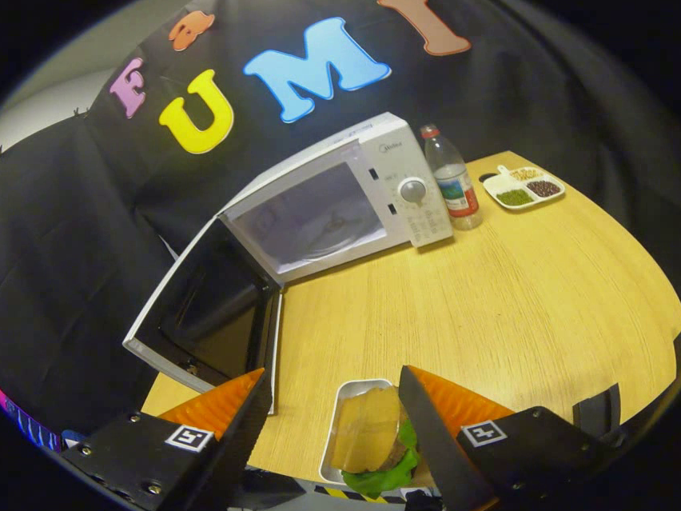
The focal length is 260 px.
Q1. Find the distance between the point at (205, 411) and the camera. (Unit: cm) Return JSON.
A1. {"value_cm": 7.9}

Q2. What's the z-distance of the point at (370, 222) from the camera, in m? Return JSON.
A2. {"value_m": 0.486}

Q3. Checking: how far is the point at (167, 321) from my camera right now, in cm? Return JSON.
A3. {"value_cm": 23.3}

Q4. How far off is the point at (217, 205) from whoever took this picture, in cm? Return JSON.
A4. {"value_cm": 88.0}

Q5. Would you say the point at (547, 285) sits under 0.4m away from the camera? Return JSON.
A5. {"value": true}

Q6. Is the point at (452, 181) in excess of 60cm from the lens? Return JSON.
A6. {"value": false}

